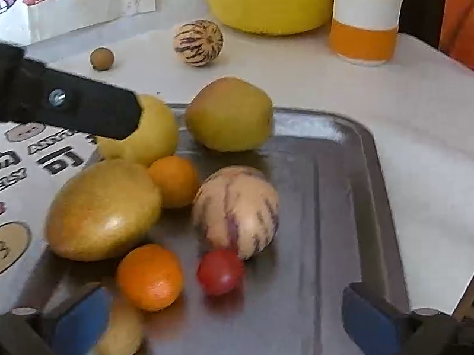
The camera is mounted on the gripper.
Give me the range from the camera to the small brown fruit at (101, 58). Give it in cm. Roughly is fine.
Approximately 47 centimeters

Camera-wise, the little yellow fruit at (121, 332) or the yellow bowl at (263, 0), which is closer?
The little yellow fruit

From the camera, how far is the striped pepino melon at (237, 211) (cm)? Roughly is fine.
Approximately 23 centimeters

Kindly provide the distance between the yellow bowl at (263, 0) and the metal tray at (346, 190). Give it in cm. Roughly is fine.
Approximately 30 centimeters

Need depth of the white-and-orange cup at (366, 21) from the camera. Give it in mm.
Approximately 450 millimeters

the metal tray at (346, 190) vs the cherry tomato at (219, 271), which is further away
The metal tray

